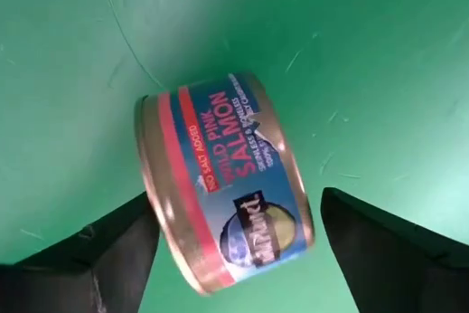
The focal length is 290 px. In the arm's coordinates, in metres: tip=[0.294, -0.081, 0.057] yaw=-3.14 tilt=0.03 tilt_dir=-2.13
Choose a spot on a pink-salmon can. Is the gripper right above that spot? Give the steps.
Pink-salmon can: at (222, 177)
Spot straight below the gripper: (248, 203)
Gap right in the picture ≈ -0.010 m
Gap up in the picture ≈ 0.018 m
Picture right, in the arm's axes = (cos(yaw), sin(yaw)) = (cos(-3.14), sin(-3.14)) = (-1.000, -0.002)
Picture up, in the arm's axes = (-sin(yaw), cos(yaw)) = (0.002, -1.000)
Move = gap right × picture right + gap up × picture up = -0.010 × (-1.000, -0.002) + 0.018 × (0.002, -1.000) = (0.010, -0.018) m
Goal = tip + move = (0.294, -0.081) + (0.010, -0.018) = (0.304, -0.099) m
Distance to move = √(0.010² + (-0.018)²) = 0.021 m
Lined up (within 0.02 m)? 0.021 ≥ 0.02, so no
